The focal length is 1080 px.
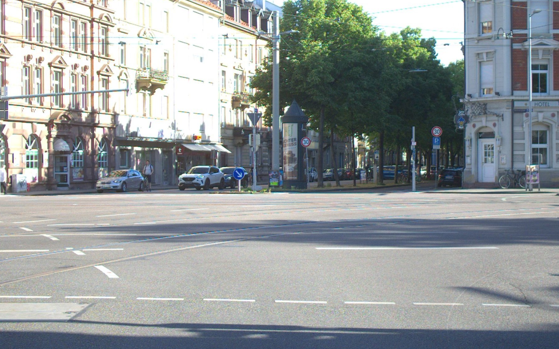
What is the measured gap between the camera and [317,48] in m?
67.4

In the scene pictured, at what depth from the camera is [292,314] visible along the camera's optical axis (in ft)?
33.0

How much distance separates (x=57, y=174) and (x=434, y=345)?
60.8m

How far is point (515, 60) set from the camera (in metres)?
57.6

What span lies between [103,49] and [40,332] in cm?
6630

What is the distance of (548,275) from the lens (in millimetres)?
13734

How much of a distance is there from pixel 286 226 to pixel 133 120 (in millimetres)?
56638

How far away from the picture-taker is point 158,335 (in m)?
8.88

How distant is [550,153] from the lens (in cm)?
5798

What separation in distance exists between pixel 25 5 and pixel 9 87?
748 cm

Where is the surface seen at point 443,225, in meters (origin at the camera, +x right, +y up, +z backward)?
(3.40, -1.05, -22.37)

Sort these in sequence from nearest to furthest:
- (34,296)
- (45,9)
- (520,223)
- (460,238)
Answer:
(34,296), (460,238), (520,223), (45,9)

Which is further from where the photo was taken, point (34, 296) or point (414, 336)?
point (34, 296)

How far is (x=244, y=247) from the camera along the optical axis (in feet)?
55.9

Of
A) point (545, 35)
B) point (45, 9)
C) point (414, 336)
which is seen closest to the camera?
point (414, 336)

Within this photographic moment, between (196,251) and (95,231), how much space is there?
430 centimetres

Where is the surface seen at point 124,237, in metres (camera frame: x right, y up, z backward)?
(-2.70, -1.09, -18.70)

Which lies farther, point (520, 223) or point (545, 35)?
point (545, 35)

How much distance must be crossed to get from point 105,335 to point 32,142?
187ft

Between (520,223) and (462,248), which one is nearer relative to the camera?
(462,248)

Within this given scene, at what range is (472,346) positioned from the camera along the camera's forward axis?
28.3ft

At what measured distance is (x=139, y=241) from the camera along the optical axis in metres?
18.1

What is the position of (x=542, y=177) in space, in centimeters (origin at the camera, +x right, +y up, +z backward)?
(1282, -14, -5258)
